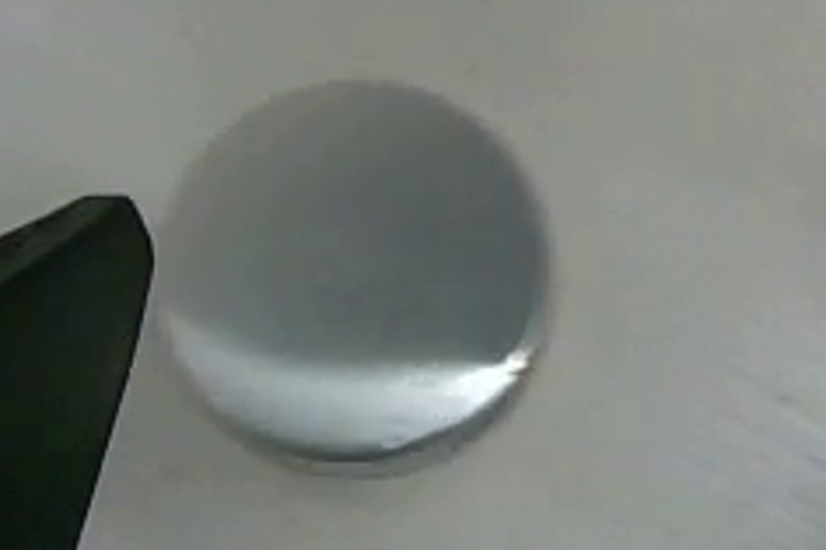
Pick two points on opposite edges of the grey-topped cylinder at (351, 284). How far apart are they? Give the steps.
Actual size ≈ 9.7 cm
Opposite edges: (351, 82), (351, 460)
Apparent size = 460 - 82 = 378 px
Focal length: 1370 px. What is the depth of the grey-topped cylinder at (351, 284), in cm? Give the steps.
Distance = focal length * actual size / apparent size = 1370 * 9.7 / 378 = 35.2 cm
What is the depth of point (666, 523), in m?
0.334
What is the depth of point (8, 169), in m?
0.347
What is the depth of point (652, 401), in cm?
34.4
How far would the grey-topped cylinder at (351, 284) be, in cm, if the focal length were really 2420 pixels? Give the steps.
Distance = focal length * actual size / apparent size = 2420 * 9.7 / 378 = 62.1 cm
